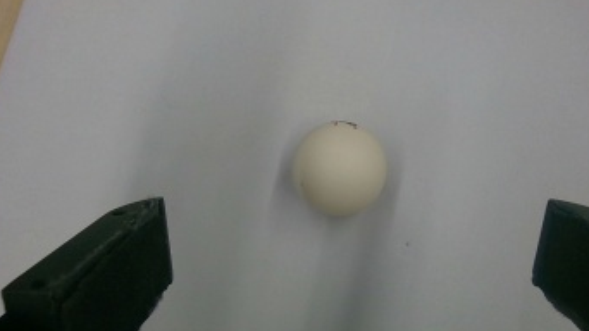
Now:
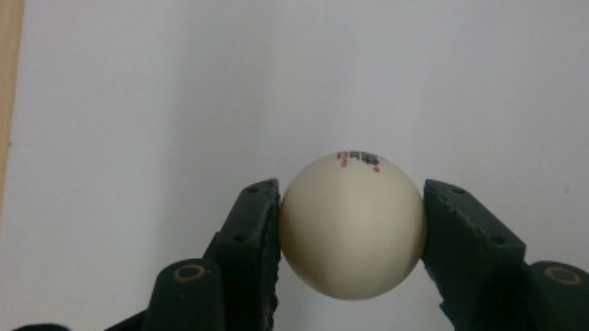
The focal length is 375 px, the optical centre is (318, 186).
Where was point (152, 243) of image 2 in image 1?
hidden
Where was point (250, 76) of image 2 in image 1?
[292, 112]
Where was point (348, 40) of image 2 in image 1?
[422, 82]
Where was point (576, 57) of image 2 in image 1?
out of view
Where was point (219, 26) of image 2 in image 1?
[260, 48]
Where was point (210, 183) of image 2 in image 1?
[223, 242]
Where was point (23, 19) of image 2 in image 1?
[19, 15]
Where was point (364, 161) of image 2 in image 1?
moved
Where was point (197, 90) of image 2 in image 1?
[221, 121]
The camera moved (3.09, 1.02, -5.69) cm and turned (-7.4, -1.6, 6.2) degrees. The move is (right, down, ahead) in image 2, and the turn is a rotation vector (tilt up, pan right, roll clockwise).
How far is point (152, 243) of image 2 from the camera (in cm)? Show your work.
In image 1: hidden, so can't triangulate
Estimated depth ≈ 25.3 cm
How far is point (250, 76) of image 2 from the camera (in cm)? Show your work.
In image 1: (292, 112)
Lens distortion: small
Corrected for the turn = (292, 112) rotated by (7.4, 1.6, -6.2) degrees = (291, 63)
Disparity in x = 291 - 250 = 41 px
Pixels from centre = 291 - 318 = -27 px
Depth = (focal length * move right - pixels from centre * move ahead) / disparity = (375 * 3.09 - (-27) * (-5.69)) / 41 = (1158.75 - 153.63) / 41 = 1005.12 / 41 = 24.5 cm
